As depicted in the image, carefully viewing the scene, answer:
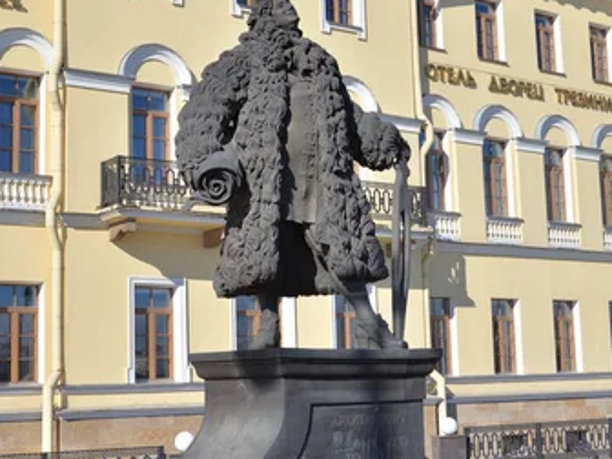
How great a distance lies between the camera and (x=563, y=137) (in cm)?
2727

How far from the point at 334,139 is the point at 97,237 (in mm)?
12575

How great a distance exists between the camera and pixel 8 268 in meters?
18.7

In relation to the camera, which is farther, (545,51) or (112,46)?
(545,51)

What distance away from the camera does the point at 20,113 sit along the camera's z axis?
1944 centimetres

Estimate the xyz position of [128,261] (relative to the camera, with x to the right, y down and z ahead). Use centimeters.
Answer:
(-310, 56, 1990)

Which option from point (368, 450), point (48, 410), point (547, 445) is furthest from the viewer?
point (547, 445)

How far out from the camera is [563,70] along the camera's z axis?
27.6 meters

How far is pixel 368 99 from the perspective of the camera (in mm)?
23431

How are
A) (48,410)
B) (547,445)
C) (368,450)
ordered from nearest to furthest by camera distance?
1. (368,450)
2. (48,410)
3. (547,445)

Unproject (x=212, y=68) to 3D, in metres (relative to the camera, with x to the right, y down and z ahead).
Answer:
(-0.64, -1.10, 7.78)

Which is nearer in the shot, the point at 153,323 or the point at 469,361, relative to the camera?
the point at 153,323

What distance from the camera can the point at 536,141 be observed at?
26.5 metres

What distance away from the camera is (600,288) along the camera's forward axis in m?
27.1

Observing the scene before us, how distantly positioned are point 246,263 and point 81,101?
13.1 m

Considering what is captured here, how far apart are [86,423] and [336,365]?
1266 centimetres

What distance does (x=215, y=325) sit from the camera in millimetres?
20825

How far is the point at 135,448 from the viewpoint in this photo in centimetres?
1829

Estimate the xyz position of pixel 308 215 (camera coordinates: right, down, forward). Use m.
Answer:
(0.02, -0.09, 7.54)

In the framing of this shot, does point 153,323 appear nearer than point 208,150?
No

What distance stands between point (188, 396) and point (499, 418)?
7.54 m

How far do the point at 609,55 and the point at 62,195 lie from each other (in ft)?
51.1

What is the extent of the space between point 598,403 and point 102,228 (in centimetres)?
1275
